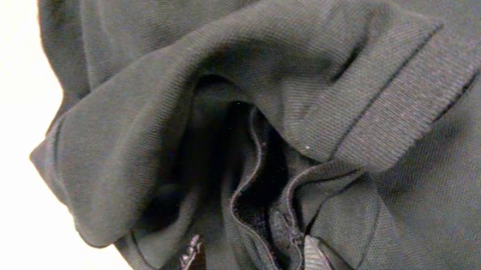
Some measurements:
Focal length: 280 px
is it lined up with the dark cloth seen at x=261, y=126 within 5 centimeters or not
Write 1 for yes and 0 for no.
1
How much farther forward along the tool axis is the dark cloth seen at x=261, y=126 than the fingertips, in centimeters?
3.0 centimeters.
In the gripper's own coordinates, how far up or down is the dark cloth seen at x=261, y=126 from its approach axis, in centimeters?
Up 3.3 centimeters.
